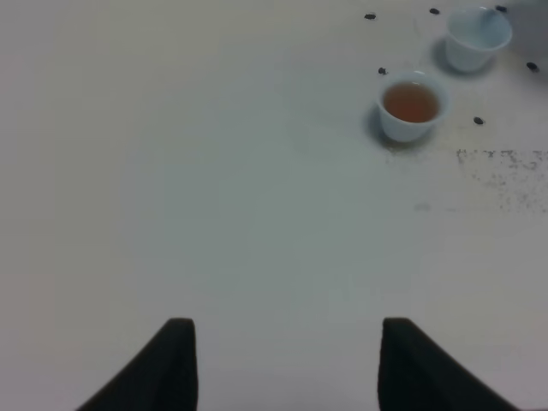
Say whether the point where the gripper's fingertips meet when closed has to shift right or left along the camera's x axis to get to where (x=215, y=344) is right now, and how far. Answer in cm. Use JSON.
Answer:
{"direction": "left", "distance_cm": 4.0}

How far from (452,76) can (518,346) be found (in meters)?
0.234

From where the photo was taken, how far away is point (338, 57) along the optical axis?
44.9cm

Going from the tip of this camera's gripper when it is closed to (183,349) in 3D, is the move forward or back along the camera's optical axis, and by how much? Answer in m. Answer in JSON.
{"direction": "back", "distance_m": 0.019}

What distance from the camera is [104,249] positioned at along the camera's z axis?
33.6 centimetres

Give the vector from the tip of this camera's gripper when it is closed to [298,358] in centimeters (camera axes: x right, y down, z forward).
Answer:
(0.8, 5.6, 17.6)

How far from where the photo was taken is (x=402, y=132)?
1.233ft

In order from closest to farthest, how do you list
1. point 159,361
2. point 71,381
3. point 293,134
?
point 159,361, point 71,381, point 293,134

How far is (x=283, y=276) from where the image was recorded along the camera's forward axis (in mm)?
329

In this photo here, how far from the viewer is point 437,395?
0.087 meters

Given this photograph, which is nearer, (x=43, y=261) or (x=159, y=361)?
(x=159, y=361)

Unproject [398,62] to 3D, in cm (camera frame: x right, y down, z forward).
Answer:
(10.3, -12.6, 44.9)

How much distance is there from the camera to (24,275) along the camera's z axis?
1.062ft

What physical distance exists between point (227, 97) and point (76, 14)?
0.570 feet

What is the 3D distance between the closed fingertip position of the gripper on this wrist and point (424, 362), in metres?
0.036

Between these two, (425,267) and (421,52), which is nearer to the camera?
(425,267)

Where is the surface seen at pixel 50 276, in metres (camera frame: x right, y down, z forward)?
(-0.141, 0.042, 0.324)

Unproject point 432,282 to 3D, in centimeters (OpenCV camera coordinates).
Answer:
(9.8, 4.7, 33.1)

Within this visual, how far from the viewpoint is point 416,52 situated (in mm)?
456

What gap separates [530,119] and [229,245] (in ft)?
0.861

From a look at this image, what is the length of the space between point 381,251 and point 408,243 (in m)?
0.020

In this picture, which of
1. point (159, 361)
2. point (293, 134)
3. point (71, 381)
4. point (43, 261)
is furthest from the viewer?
point (293, 134)

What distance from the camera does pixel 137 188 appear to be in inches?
14.36

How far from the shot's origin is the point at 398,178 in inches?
14.88

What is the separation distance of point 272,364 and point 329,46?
28.5 cm

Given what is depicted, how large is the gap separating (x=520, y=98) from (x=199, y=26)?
0.922ft

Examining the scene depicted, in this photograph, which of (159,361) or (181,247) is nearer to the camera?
(159,361)
